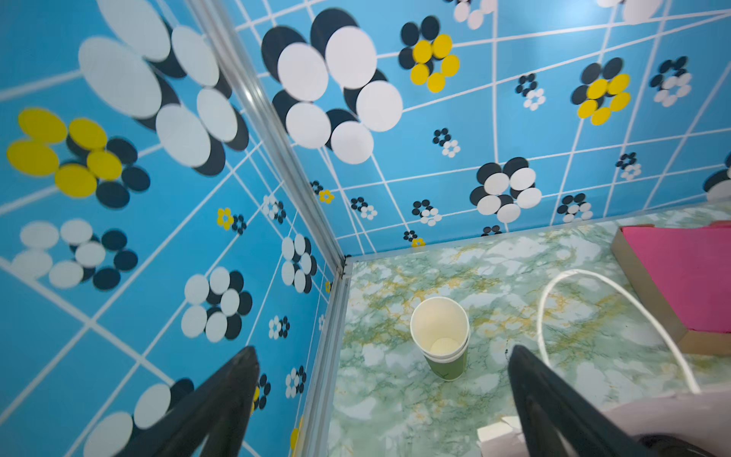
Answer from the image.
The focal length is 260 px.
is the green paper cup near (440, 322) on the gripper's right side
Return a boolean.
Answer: True
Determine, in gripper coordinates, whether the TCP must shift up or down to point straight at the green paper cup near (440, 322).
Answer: Move the gripper down.
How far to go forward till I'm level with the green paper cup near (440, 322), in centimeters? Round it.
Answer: Something like 25 centimeters.
